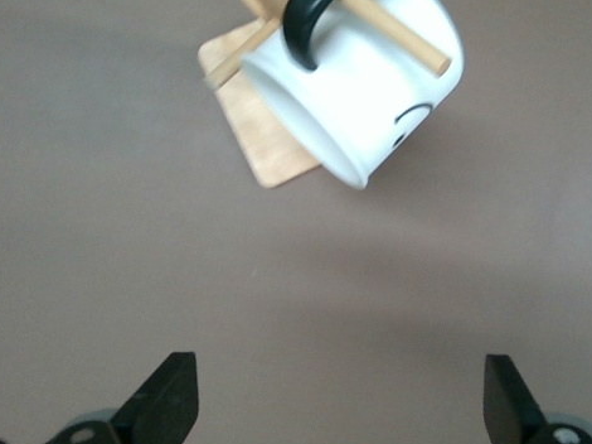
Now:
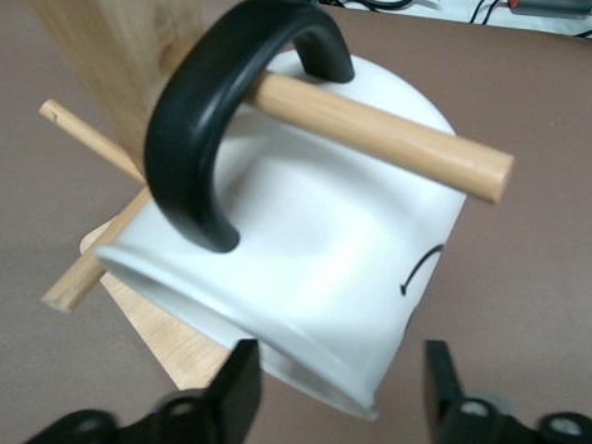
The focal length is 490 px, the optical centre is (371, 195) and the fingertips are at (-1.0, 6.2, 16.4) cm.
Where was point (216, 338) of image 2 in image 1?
[291, 128]
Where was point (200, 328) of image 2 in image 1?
[283, 120]
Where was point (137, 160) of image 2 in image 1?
[274, 11]
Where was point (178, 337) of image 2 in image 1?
[259, 133]
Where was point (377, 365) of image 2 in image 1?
[373, 158]
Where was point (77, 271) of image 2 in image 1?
[225, 66]
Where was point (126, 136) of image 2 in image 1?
out of view
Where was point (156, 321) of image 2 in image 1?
[247, 117]
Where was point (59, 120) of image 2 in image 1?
out of view
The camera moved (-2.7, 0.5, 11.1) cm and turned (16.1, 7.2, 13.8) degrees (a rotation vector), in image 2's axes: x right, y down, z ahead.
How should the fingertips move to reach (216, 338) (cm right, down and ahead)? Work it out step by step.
In image 1: (291, 128)
Lens distortion: small
Without the rotation = (291, 128) rotated by (-16.1, -7.2, -13.8) degrees = (228, 295)
Disparity in y = 295 - 338 = -43 px
Pixels from centre = 295 - 195 = 100 px
Depth = (focal length * move down - pixels from centre * move ahead) / disparity = (490 * 0.5 - 100 * 11.1) / (-43) = (245 - 1110) / (-43) = -865 / (-43) = 20.1 cm
Right of the camera = (x - centre x) * depth / focal length = (216 - 371) * 20.1 / 490 = -6.4 cm
Down from the camera = (y - centre y) * depth / focal length = (338 - 195) * 20.1 / 490 = 5.9 cm
Offset = (right, down, depth) - fingertips = (-6.4, 5.9, 20.1) - (-1.0, 6.2, 16.4) = (-5.4, -0.3, 3.7) cm
Between the fingers? no
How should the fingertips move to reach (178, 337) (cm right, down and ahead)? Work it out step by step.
In image 1: (259, 133)
Lens distortion: small, but the parallax is too slight for a reliable depth
Depth ~ 36.8 cm
Right of the camera ~ -14.7 cm
Down from the camera ~ 10.7 cm
Offset = (right, down, depth) - fingertips = (-14.7, 10.7, 36.8) - (-1.0, 6.2, 16.4) = (-13.7, 4.5, 20.4) cm
Between the fingers? no
